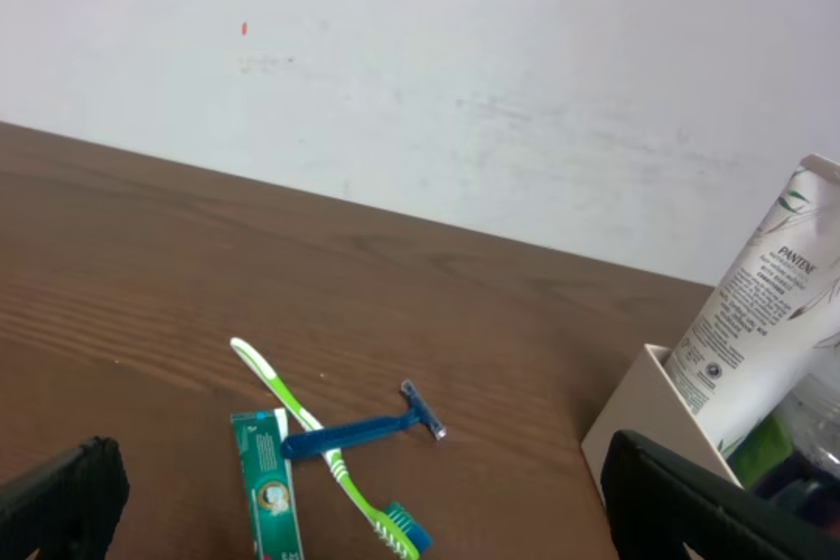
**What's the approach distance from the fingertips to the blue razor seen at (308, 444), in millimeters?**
The blue razor seen at (308, 444) is 149 millimeters ahead.

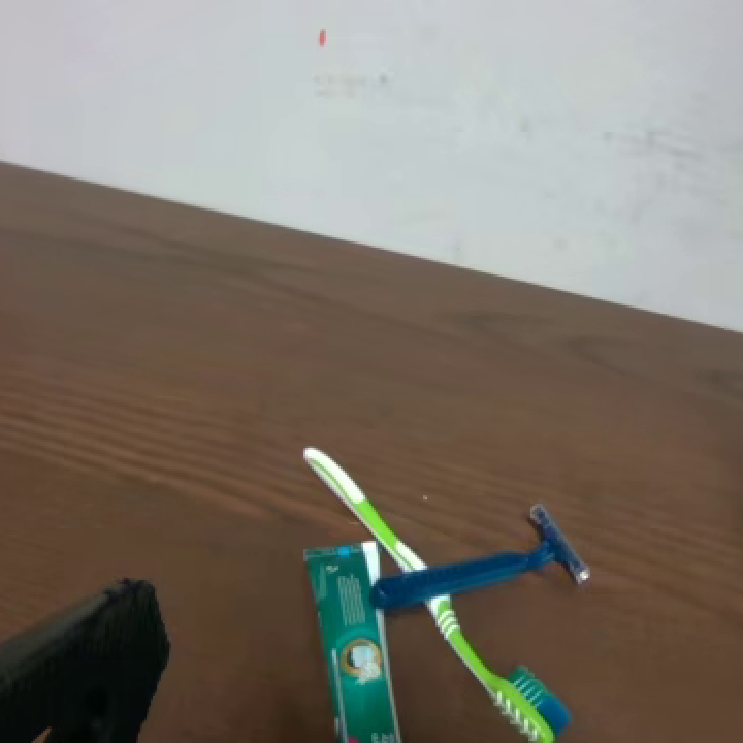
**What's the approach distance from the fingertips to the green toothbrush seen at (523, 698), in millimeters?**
The green toothbrush seen at (523, 698) is 105 millimeters ahead.

